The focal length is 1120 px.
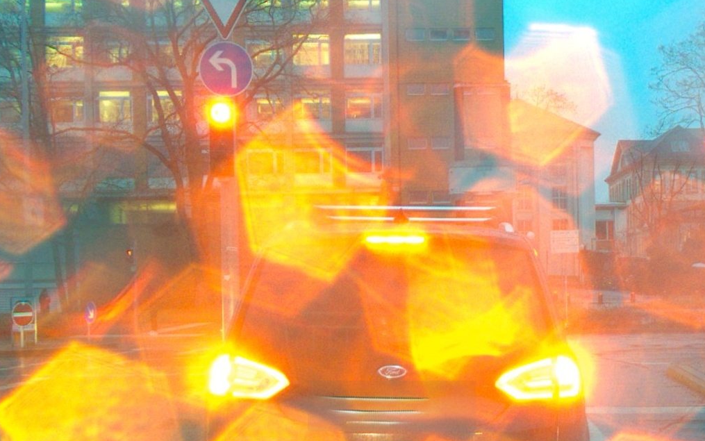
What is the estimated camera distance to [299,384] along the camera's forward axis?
4731 mm

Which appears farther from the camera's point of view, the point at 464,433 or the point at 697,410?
the point at 697,410

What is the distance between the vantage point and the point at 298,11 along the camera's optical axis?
12883mm

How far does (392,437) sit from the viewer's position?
465 cm

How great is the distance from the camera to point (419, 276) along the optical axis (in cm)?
477

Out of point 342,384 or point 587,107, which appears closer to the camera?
point 342,384

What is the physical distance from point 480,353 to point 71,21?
29.3 ft

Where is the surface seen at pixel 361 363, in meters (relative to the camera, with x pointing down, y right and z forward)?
(0.57, 0.04, 4.70)

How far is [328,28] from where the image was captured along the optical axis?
12.9 meters

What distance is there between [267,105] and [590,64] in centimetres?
521

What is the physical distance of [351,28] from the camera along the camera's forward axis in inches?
506

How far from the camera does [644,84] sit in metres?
12.5

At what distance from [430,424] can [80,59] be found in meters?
8.88

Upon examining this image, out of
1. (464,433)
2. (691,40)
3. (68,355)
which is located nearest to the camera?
(464,433)

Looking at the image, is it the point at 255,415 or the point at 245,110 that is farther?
the point at 245,110

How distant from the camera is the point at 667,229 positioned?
1232 centimetres

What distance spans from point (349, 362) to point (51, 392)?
2597 centimetres

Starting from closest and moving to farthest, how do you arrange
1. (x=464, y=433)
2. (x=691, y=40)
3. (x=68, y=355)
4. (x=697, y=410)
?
(x=464, y=433)
(x=697, y=410)
(x=691, y=40)
(x=68, y=355)

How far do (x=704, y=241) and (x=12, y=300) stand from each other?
21.2 m

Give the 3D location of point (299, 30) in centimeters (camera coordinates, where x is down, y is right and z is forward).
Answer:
(-204, -59, 1287)

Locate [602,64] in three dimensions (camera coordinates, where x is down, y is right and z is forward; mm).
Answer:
(-2076, 3481, 15487)

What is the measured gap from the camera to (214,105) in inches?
505

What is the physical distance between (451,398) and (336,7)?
8.76 m
